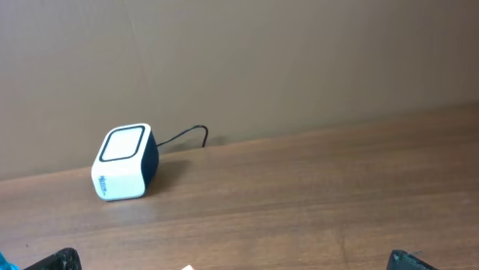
Set the gripper width for the white barcode scanner at 125,165: how wide is it?
roughly 4.3 inches
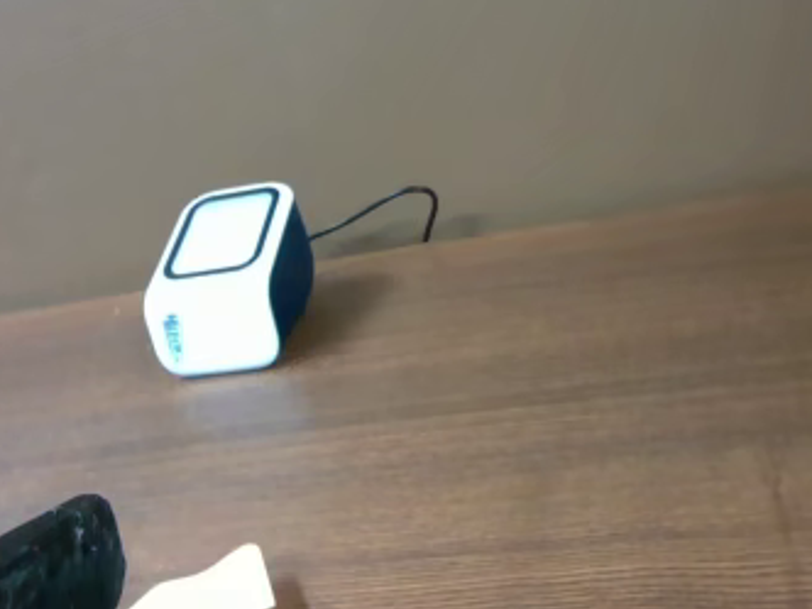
Set the gripper width for the white cube-shaped scanner at 226,297: how wide is it?
roughly 4.3 inches
